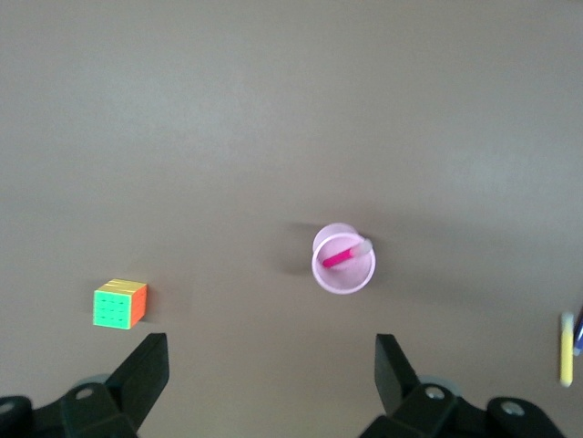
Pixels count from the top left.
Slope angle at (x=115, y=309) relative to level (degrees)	0
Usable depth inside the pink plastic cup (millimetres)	91
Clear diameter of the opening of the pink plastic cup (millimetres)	83
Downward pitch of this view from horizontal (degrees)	81
